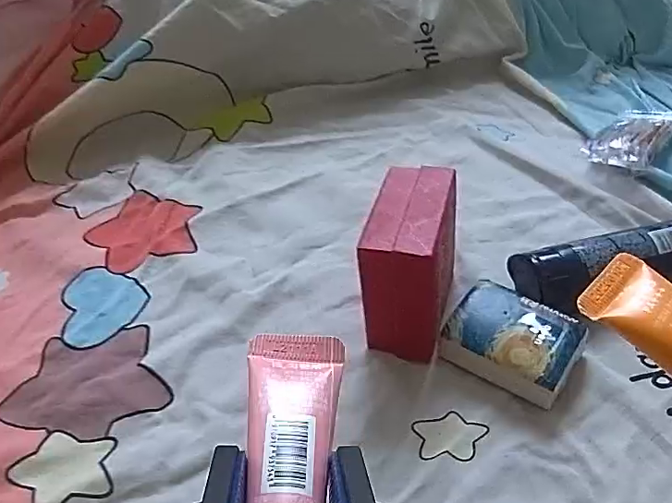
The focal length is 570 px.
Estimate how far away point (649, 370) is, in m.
0.249
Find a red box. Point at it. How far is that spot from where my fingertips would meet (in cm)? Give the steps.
Where the fingertips would meet: pixel (282, 468), depth ~ 13.1 cm
Red box: pixel (409, 270), depth ~ 23.5 cm
Ahead = object depth - fingertip depth = 23.5 - 13.1 = 10.4 cm
Right of the fingertips ~ 5.3 cm
Down from the fingertips ~ -5.6 cm
Straight-line distance = sqrt(ahead**2 + right**2 + down**2) = sqrt(10.4**2 + 5.3**2 + (-5.6)**2) = 12.9 cm
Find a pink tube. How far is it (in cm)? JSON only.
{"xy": [293, 437], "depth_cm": 12.0}
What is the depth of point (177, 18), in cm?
39.9
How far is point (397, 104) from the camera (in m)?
0.440
